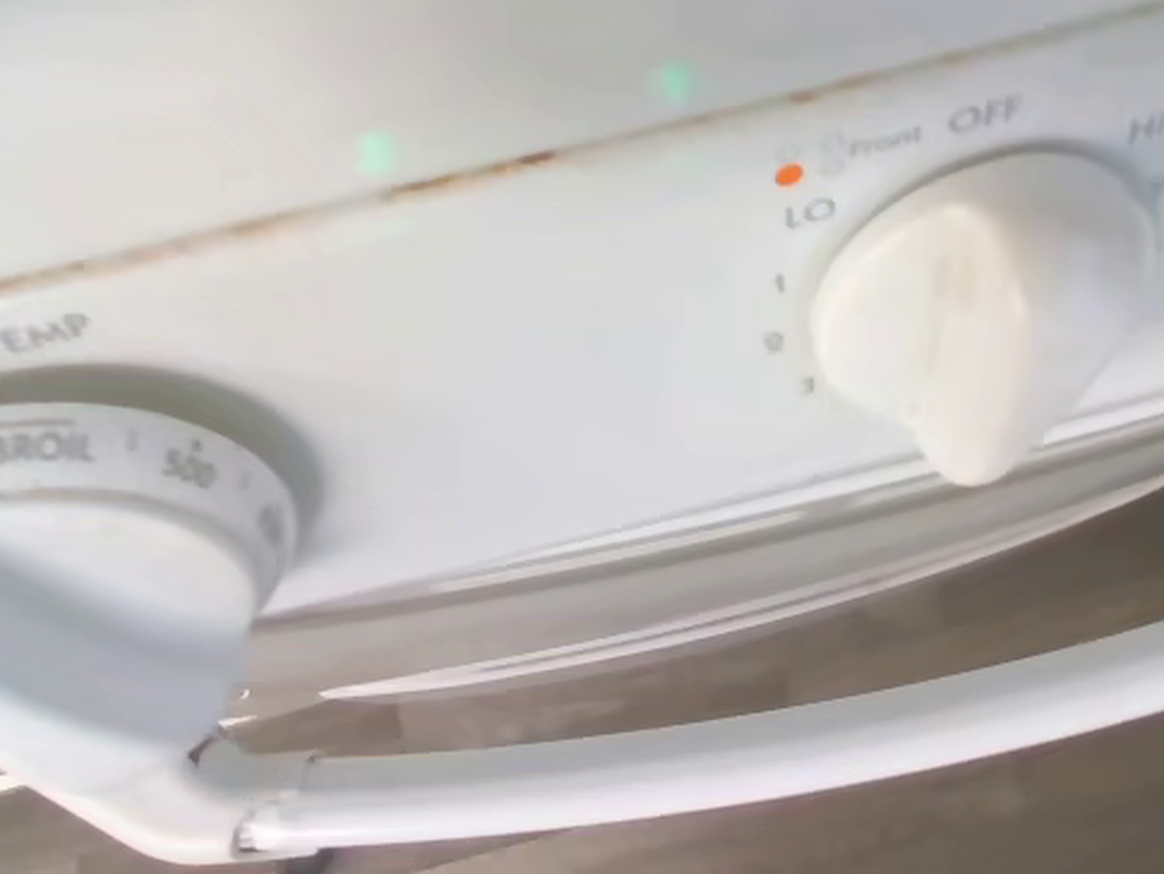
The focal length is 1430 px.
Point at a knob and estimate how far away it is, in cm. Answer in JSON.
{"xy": [973, 310], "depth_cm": 18.6}
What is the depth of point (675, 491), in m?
0.234
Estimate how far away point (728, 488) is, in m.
0.237
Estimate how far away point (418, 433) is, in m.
0.204
